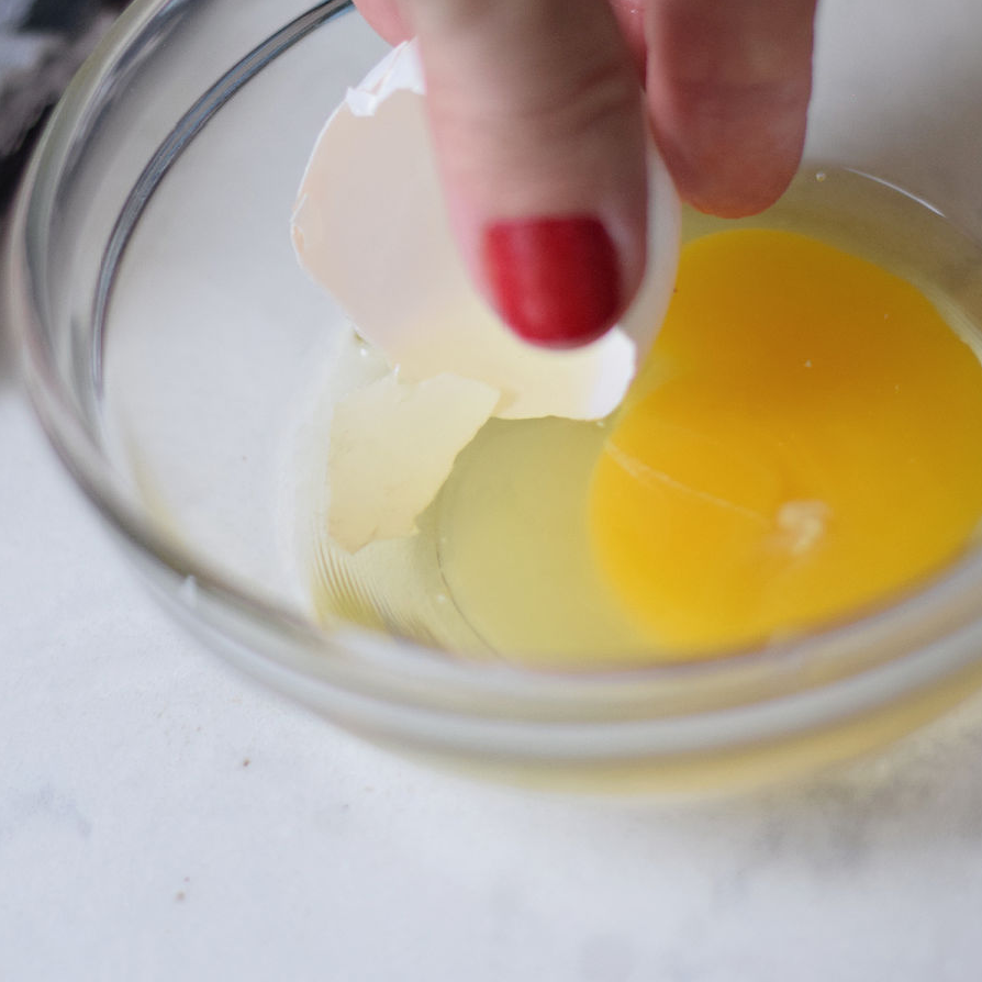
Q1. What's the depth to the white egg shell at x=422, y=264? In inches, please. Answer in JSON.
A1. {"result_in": 8.9}

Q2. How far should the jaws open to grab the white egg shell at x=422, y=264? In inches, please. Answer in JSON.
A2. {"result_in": 1.6}

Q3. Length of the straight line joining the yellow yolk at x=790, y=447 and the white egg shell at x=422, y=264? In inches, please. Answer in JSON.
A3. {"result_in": 1.7}

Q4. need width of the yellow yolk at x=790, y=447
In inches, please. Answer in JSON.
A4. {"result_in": 1.8}

